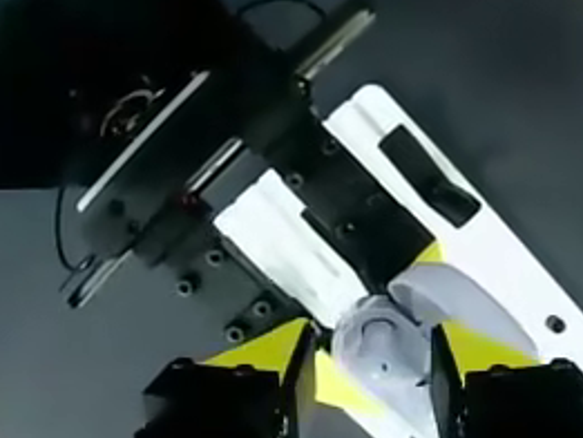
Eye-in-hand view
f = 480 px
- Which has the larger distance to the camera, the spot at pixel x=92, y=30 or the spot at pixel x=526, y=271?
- the spot at pixel x=526, y=271
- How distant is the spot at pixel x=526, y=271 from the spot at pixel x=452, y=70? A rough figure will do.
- ~0.14 meters
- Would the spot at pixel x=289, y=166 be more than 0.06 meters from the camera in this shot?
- yes
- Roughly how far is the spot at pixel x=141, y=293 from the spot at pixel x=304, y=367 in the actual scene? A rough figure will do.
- ~0.25 meters
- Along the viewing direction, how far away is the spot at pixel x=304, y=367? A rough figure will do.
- ~0.10 meters
